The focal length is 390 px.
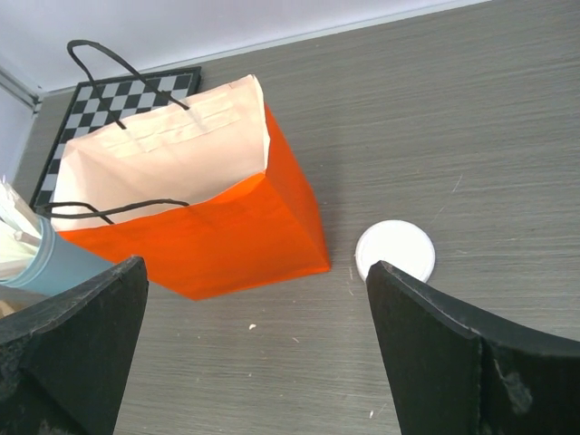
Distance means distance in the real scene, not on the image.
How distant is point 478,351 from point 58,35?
36.78 inches

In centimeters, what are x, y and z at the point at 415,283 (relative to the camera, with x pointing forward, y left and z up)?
(12.0, -3.7, -2.0)

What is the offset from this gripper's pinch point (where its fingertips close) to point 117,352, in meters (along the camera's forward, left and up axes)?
(-0.032, 0.040, -0.022)

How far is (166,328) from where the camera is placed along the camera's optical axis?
22.69 inches

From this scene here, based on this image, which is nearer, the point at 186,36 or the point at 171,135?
the point at 171,135

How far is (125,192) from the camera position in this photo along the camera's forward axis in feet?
1.509

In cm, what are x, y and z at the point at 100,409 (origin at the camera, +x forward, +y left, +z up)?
(10.4, 5.3, -5.3)

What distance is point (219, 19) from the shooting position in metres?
0.717

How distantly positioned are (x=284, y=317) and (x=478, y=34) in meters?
0.520

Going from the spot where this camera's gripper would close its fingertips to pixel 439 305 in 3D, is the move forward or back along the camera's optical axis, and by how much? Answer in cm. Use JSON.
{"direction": "back", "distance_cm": 4.8}

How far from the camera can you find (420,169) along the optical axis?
1.842 feet

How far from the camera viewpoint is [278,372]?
1.665 feet

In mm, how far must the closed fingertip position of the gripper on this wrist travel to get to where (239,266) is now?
328

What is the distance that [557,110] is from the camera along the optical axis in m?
0.542

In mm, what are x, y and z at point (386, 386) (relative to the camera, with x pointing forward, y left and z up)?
(469, -114, -201)

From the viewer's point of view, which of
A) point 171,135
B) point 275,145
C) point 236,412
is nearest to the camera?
point 275,145

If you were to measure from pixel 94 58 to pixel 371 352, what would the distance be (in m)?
0.797

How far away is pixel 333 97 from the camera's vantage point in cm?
65.2

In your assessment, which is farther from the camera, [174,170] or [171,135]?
[174,170]

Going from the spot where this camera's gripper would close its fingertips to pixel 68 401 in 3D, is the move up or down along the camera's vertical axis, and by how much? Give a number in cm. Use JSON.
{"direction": "down", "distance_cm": 2.3}

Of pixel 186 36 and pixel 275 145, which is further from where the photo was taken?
pixel 186 36

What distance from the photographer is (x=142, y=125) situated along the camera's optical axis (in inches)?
15.31

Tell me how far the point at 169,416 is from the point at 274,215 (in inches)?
13.94

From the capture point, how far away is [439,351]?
93 millimetres

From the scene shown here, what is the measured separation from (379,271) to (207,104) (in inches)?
11.49

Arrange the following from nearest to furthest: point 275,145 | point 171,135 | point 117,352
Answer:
point 117,352 < point 275,145 < point 171,135

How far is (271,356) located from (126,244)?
0.836 ft
